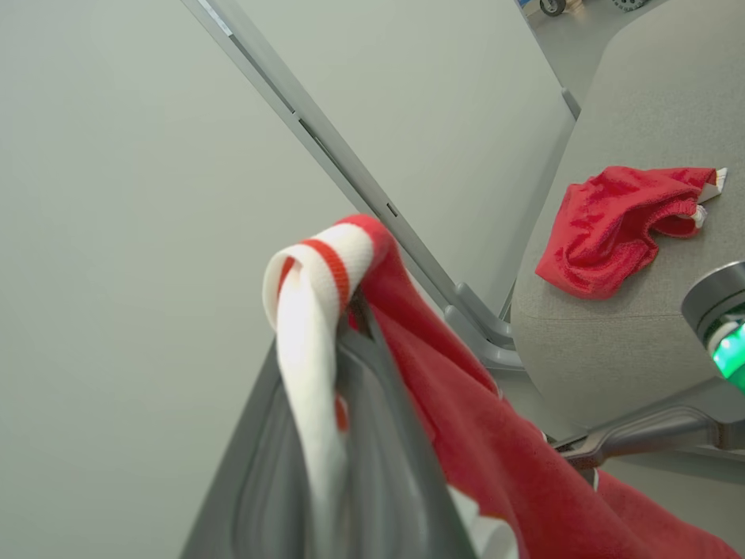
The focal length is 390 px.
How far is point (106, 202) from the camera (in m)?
0.485
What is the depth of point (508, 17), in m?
1.093
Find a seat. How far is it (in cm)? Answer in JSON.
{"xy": [681, 85], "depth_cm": 55.0}
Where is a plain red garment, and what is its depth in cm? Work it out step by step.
Position in the image: (609, 226)
Opposite edges: (598, 299), (648, 170)
Size in pixels = sqrt((648 - 598)^2 + (299 - 170)^2) = 138 px
Physical size: about 15.2 cm
Distance = focal length * physical size / size in pixels = 390 * 15.2 / 138 = 43.0 cm
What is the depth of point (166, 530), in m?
0.481
